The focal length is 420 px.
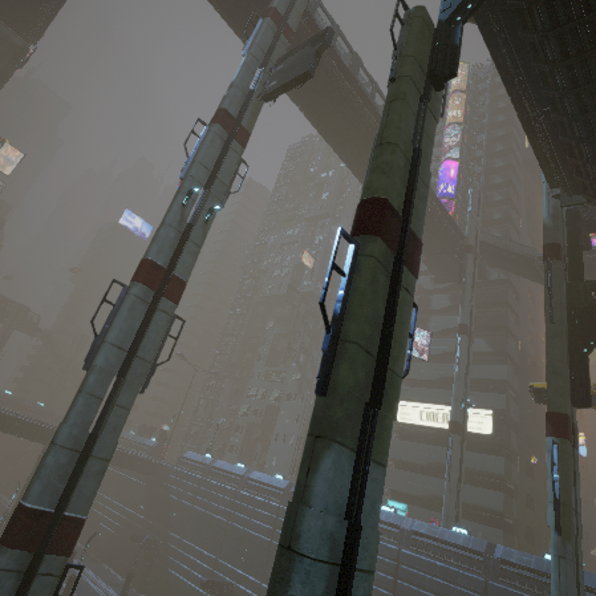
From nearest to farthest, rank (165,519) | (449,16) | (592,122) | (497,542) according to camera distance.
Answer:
(449,16) → (592,122) → (497,542) → (165,519)

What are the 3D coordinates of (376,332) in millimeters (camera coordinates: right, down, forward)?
(1595, 672, 9092)

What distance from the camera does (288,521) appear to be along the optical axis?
7.48 metres

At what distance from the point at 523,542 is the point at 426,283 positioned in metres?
28.5

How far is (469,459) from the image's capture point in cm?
4480

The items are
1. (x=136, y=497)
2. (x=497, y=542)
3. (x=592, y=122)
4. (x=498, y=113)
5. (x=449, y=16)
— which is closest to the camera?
(x=449, y=16)

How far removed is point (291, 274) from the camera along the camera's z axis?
75.0 meters

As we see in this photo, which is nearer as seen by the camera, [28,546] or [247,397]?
[28,546]

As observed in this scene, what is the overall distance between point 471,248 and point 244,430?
43.6 m

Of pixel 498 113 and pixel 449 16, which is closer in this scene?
pixel 449 16

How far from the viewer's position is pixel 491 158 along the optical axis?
61.8m

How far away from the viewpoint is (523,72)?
16506mm

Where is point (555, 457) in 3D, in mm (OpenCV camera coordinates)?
(10597, 6476, 19237)

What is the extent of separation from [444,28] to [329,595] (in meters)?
14.6

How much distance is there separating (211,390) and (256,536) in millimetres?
36628

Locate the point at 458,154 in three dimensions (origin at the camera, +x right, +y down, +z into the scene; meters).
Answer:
(24.63, -22.39, 65.66)

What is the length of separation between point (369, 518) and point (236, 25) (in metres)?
32.8

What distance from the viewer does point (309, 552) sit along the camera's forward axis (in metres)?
7.13

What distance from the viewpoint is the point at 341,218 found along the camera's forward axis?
78.5 metres

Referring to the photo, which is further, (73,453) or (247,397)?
(247,397)

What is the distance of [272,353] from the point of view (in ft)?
244

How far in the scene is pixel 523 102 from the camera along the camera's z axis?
60.7ft

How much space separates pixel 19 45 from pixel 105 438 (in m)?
40.8
